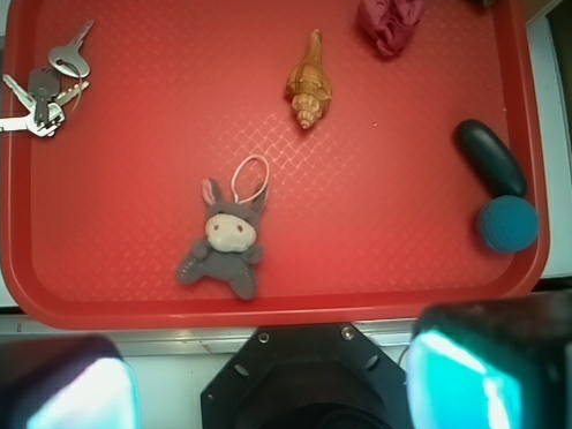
**Question:** Point to a ball. Not visible? Then just say 'None'.
**Answer:** (505, 224)

**Question:** The spot at (392, 7) is how far from the camera? Tell me briefly.
**Answer:** It's 11.1 inches away.

**Question:** At what distance from the camera does the tray at (19, 245) appear? Tell me briefly. Not visible? Then just say 'None'.
**Answer:** 10.4 inches from the camera.

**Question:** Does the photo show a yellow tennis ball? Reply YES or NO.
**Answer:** NO

